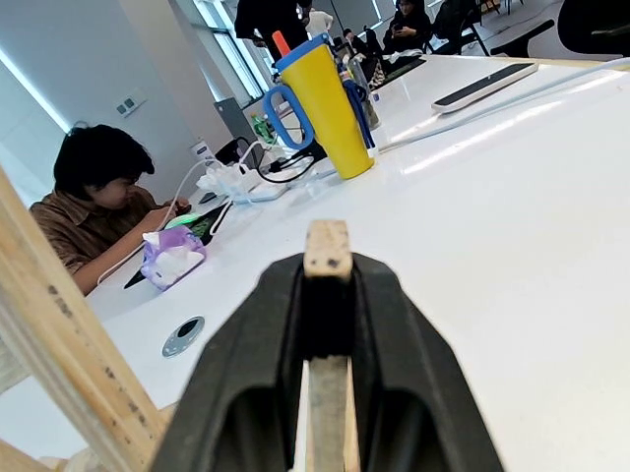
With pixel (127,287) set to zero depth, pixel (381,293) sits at -24.0 inches.
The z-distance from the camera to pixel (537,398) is 5.7 inches.
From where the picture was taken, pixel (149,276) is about 21.2 inches away.
